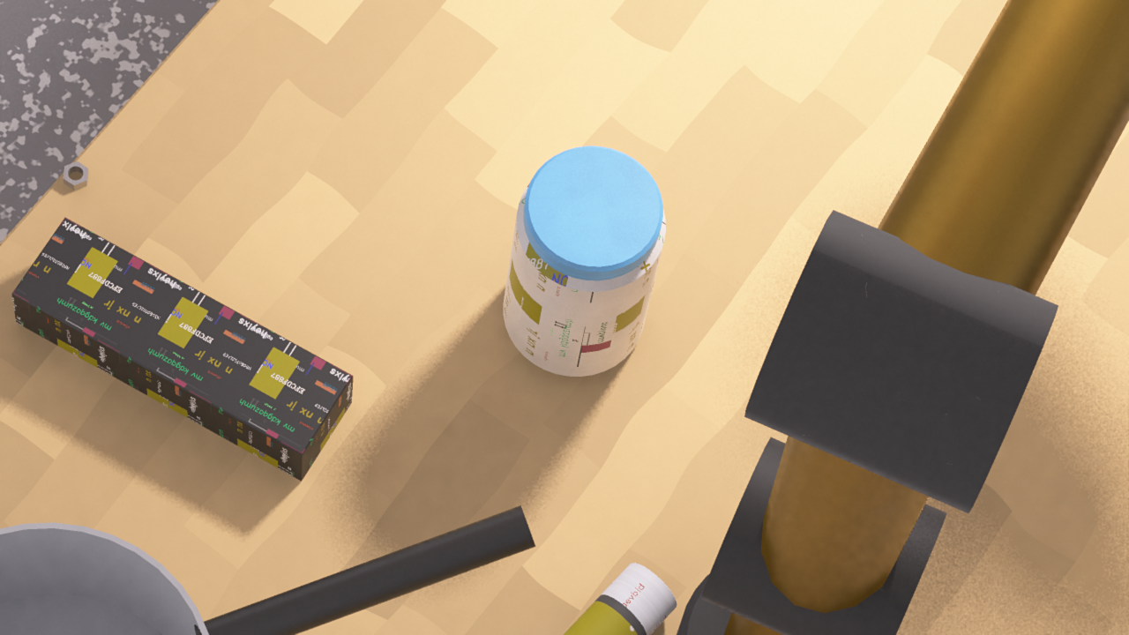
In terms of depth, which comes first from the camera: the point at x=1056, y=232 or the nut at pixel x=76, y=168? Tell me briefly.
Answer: the point at x=1056, y=232
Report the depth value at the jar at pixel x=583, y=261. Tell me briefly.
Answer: 6.1 ft or so.
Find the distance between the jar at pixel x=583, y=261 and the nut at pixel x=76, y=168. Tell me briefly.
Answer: I'd say 1.0 ft.
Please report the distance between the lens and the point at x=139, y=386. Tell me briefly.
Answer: About 6.4 ft.
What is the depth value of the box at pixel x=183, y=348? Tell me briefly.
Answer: That's 6.3 ft.
